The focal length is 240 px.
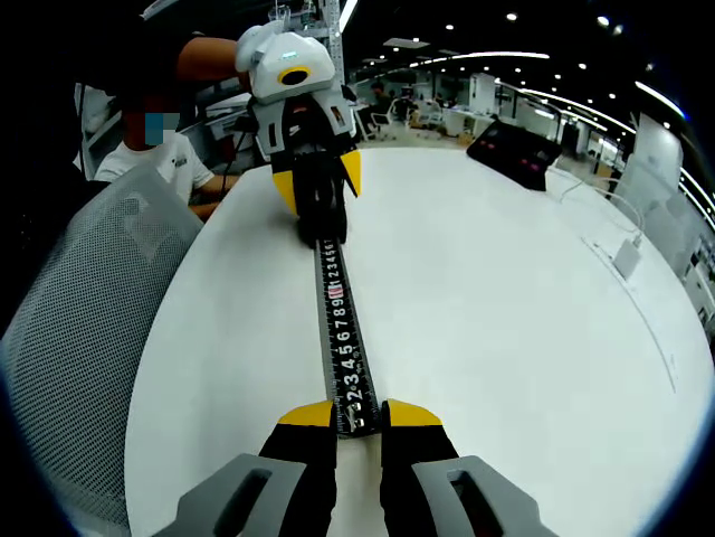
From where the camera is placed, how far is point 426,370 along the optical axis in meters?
0.141

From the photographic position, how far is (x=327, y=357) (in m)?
0.145

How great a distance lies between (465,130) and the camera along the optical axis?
10.849 feet

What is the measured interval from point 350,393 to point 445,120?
476.5cm

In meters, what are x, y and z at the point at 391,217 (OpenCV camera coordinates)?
(0.038, -0.079, 0.271)

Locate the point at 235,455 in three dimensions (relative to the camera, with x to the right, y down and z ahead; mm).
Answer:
(-77, 106, 103)

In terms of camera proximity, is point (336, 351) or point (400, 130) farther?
point (400, 130)

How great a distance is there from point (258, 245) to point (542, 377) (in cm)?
29.9

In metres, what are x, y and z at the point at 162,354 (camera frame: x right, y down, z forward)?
(-0.179, 0.063, 0.153)

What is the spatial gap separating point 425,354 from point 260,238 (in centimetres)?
22.2

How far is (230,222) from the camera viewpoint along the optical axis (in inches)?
12.03

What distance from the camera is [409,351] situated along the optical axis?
0.151 metres

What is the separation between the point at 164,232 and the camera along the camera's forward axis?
25.8 centimetres

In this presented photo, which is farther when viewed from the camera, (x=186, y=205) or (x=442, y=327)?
(x=186, y=205)

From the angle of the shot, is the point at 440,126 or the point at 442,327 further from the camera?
the point at 440,126

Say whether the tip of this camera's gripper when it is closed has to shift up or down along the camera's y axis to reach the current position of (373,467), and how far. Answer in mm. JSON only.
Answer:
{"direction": "down", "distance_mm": 37}

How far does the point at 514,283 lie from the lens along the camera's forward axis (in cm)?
18.4

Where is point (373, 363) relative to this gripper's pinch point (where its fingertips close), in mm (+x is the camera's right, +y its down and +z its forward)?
(5, -11, 23)

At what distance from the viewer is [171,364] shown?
14.7 cm

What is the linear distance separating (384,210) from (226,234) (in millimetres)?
214

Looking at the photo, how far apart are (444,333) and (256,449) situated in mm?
147

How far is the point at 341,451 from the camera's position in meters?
0.108

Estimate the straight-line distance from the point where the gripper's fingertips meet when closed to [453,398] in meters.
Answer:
0.054

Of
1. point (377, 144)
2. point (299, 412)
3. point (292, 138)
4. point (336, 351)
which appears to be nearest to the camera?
point (299, 412)

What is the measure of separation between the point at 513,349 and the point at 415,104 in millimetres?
5036

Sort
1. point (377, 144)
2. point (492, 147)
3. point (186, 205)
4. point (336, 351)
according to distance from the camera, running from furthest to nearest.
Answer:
point (377, 144), point (492, 147), point (186, 205), point (336, 351)

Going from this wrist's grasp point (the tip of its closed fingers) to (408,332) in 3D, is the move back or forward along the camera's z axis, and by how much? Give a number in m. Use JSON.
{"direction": "forward", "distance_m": 0.036}
